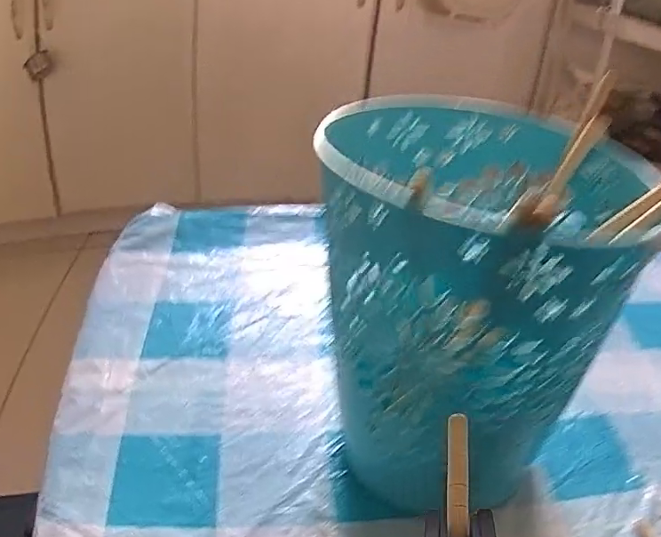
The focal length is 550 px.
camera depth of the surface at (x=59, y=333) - 1022 mm
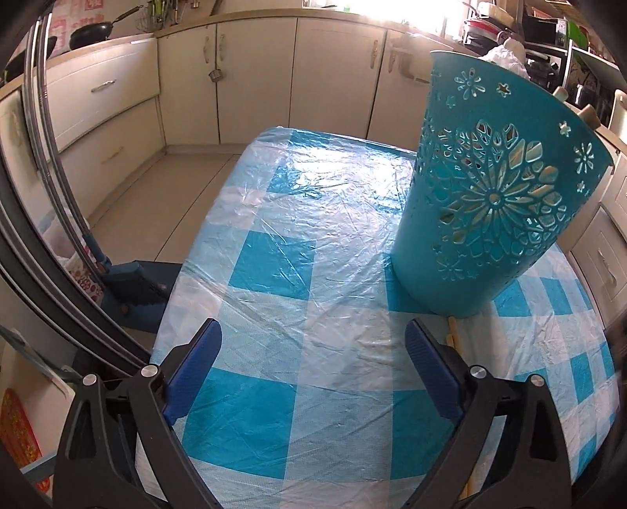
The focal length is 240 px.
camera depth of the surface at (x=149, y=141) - 981 mm
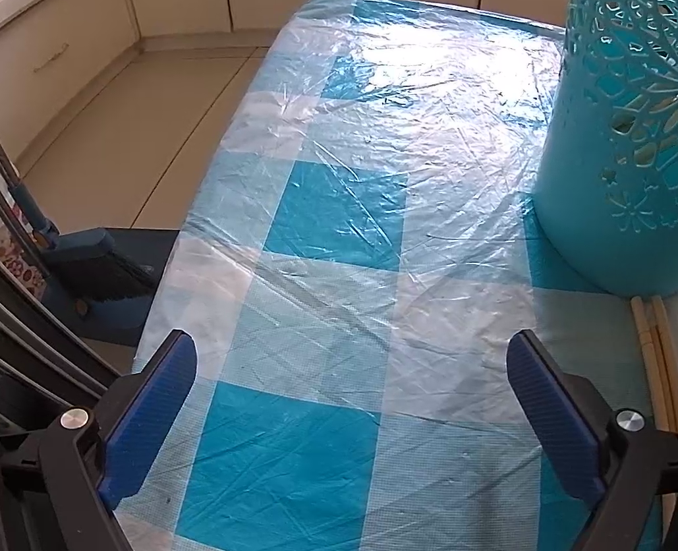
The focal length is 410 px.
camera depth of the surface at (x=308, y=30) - 272 mm
